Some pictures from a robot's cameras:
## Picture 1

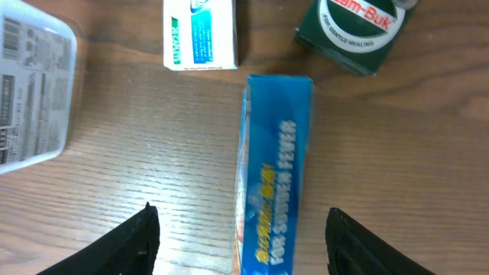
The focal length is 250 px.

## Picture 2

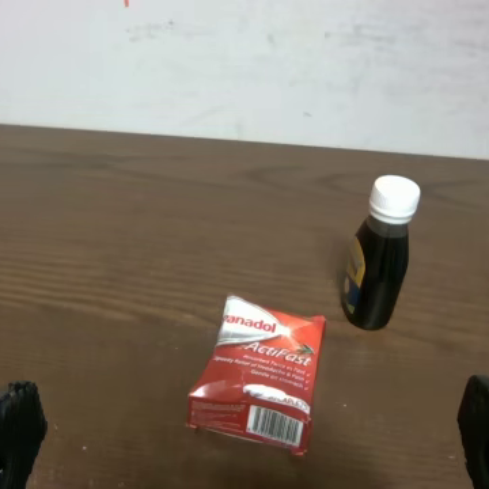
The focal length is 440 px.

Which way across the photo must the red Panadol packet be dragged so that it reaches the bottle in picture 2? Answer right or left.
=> Right.
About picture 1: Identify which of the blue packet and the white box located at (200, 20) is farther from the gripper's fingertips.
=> The white box.
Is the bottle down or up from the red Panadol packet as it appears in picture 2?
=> Up.
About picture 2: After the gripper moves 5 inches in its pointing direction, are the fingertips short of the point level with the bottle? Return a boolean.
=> True
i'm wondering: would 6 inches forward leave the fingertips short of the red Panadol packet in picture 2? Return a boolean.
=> False
